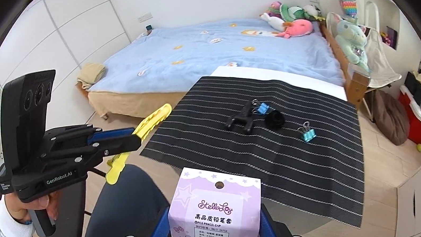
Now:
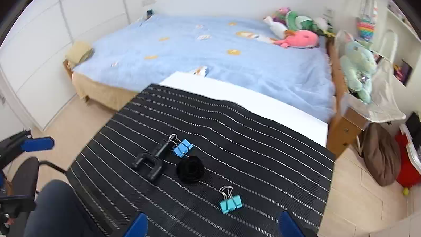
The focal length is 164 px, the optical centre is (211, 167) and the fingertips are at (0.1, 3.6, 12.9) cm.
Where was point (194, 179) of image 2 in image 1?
[280, 125]
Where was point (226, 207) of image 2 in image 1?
[307, 137]
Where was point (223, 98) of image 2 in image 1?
[270, 78]
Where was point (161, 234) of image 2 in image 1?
[270, 165]
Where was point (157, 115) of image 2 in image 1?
[222, 94]
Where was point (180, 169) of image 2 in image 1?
[268, 120]
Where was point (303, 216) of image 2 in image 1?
[352, 140]
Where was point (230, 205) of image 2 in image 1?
[309, 136]
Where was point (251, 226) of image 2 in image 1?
[326, 147]
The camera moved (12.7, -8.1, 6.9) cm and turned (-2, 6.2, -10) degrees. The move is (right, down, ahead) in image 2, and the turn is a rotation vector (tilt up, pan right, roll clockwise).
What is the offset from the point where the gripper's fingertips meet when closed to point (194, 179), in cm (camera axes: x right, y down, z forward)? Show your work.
In image 1: (280, 125)
Lens distortion: too large to triangulate
Depth by eye ~ 20.9 cm
Right of the camera = (x - centre x) * depth / focal length = (194 - 211) * 20.9 / 164 = -2.2 cm
Down from the camera = (y - centre y) * depth / focal length = (179 - 167) * 20.9 / 164 = 1.5 cm
From the fingertips = (right, down, depth) - fingertips = (-2.2, 1.5, 20.9) - (0.1, 3.6, 12.9) = (-2.3, -2.1, 8.0) cm
Between the fingers? no
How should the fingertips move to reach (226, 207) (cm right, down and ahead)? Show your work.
In image 1: (307, 137)
Lens distortion: too large to triangulate
Depth by eye ~ 19.2 cm
Right of the camera = (x - centre x) * depth / focal length = (226 - 211) * 19.2 / 164 = 1.8 cm
Down from the camera = (y - centre y) * depth / focal length = (207 - 167) * 19.2 / 164 = 4.7 cm
From the fingertips = (right, down, depth) - fingertips = (1.8, 4.7, 19.2) - (0.1, 3.6, 12.9) = (1.7, 1.1, 6.3) cm
Between the fingers? no
